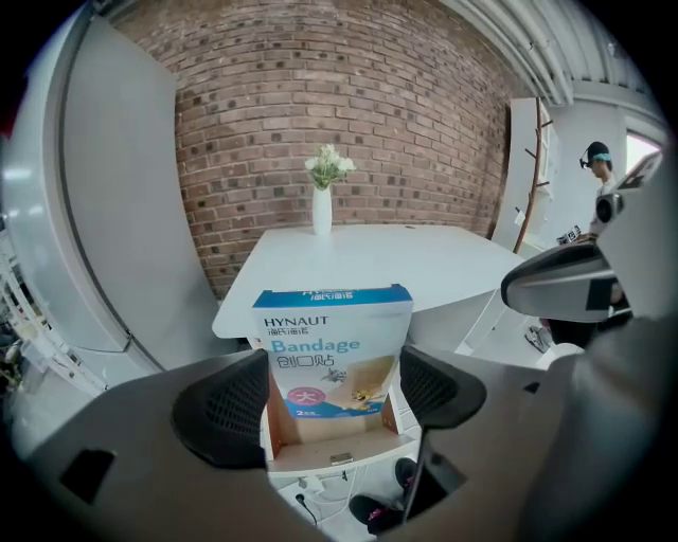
How distant is the bandage box at (332, 345) from the white counter at (402, 264)? Tell me briefly.
Answer: Roughly 41.6cm in a straight line.
How distant is the spot at pixel (303, 300) from the spot at pixel (429, 312)? Tell me briefly.
Answer: Roughly 101.2cm in a straight line.
How distant is the spot at pixel (463, 239) from the spot at pixel (319, 254)? Tell me briefly.
Answer: Roughly 77.3cm in a straight line.
How distant is the spot at pixel (393, 273) from the spot at pixel (349, 222)? Tell me briefly.
Answer: Roughly 48.6cm in a straight line.
